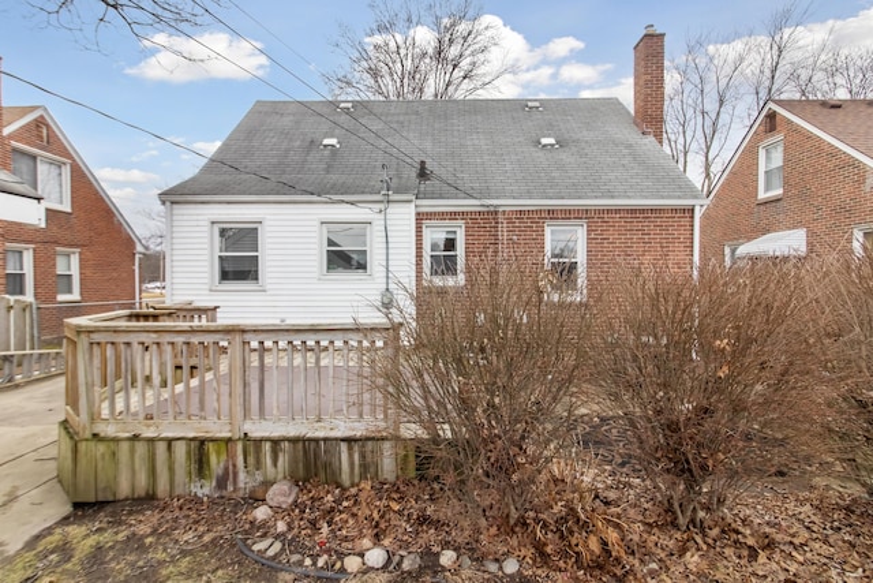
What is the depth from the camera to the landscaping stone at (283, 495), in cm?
359.6
